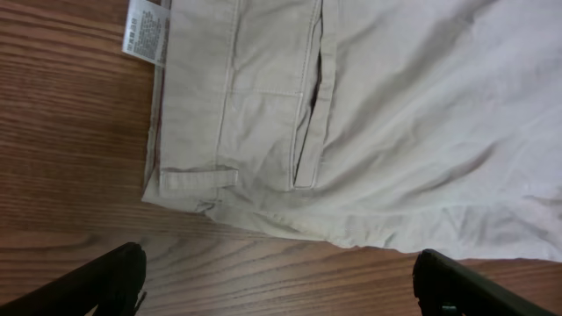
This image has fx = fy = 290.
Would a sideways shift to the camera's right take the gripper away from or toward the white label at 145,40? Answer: away from
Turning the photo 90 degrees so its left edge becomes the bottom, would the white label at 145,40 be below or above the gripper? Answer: below
